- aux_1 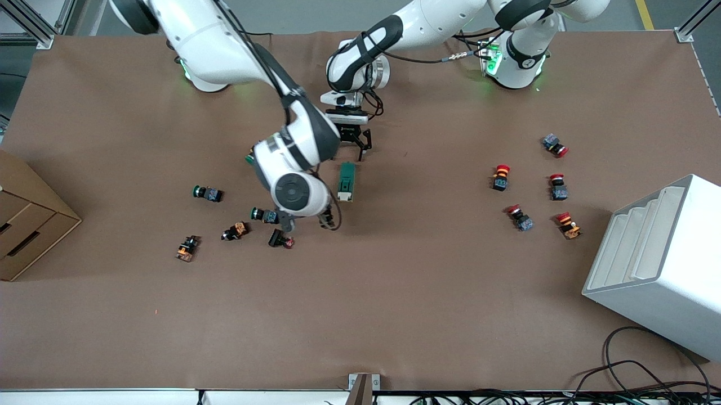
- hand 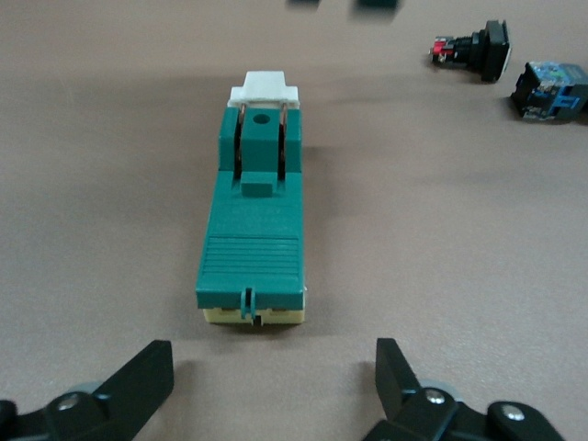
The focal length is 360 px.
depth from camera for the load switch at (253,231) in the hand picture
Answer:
Approx. 6.2 inches
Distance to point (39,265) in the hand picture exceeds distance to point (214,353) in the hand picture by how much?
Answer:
Approx. 1.0 inches
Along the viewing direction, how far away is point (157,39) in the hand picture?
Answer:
Approx. 13.5 inches
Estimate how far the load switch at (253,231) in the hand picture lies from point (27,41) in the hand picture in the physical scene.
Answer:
Approx. 13.2 inches
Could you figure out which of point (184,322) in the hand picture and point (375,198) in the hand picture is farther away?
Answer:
Point (375,198) in the hand picture
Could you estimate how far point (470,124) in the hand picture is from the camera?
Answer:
Approx. 10.6 inches
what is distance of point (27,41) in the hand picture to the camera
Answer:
Approx. 12.9 inches
